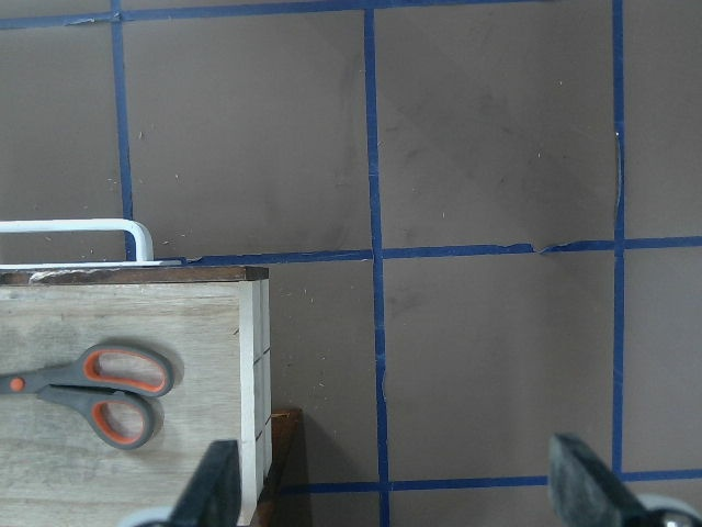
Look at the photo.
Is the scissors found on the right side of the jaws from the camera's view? no
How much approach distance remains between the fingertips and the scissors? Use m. 0.212 m
